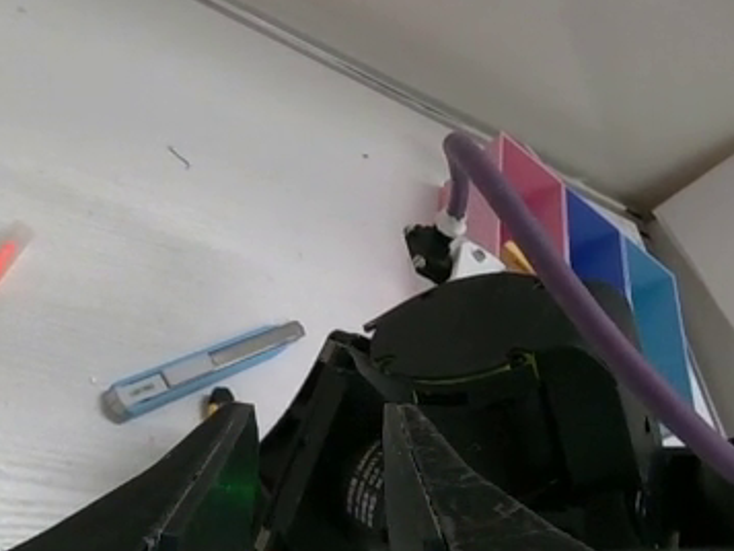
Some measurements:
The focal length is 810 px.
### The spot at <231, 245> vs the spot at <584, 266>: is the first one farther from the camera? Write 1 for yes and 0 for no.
0

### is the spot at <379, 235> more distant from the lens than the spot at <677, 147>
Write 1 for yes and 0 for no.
0

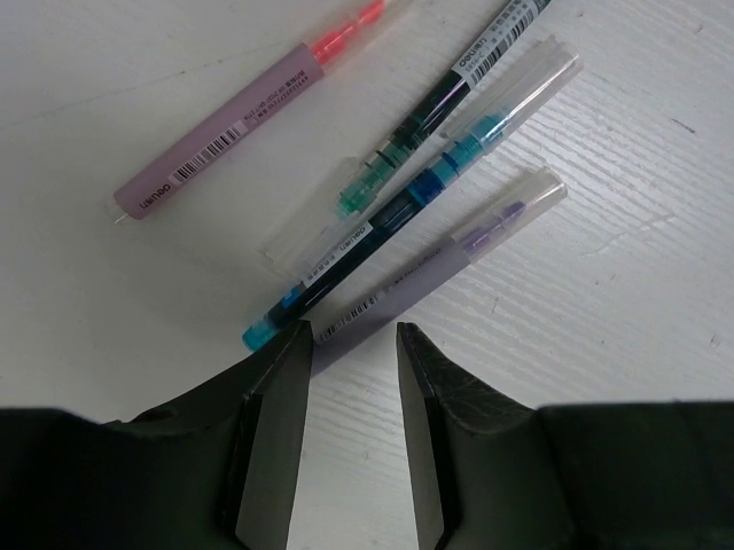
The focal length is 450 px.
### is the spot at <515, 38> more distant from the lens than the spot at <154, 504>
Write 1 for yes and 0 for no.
1

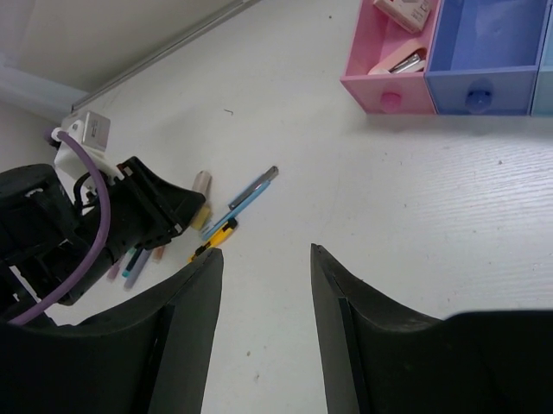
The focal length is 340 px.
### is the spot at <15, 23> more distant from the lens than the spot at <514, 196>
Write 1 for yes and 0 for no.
1

